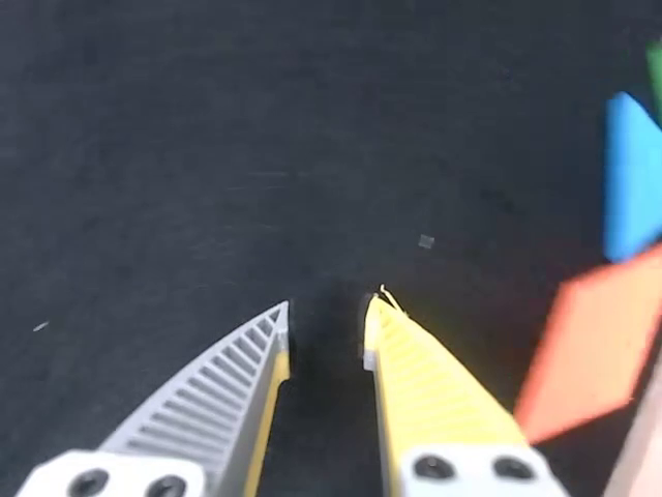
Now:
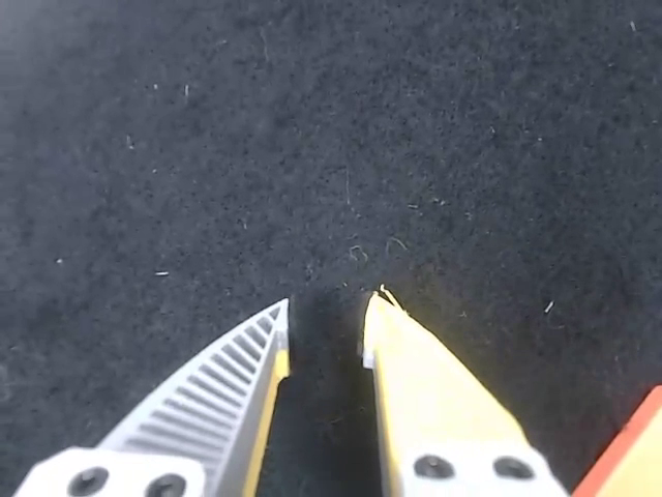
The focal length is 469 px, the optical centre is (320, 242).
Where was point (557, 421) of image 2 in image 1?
[468, 350]
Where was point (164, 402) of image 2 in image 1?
on the gripper
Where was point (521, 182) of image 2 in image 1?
[356, 126]
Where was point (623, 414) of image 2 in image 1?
[537, 322]
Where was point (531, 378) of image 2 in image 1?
[426, 315]
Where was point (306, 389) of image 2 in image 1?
hidden
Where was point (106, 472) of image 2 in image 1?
on the gripper
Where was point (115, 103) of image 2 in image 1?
out of view
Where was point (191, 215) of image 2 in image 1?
[41, 264]
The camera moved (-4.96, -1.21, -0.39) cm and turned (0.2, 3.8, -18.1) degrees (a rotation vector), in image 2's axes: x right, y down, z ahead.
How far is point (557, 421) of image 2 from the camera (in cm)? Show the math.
In image 1: (468, 350)
Lens distortion: small
Corrected for the turn = (468, 350) rotated by (-0.2, -3.8, 18.1) degrees = (395, 385)
Disparity in x = 395 - 557 = -162 px
Pixels from centre = 395 - 320 = 75 px
Depth = (focal length * move right - pixels from centre * move ahead) / disparity = (469 * (-4.96) - 75 * (-0.39)) / (-162) = (-2326.24 - (-29.25)) / (-162) = -2296.99 / (-162) = 14.2 cm
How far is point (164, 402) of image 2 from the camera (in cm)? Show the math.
In image 1: it moves with the camera, so can't triangulate
Estimated depth ≈ 9.0 cm
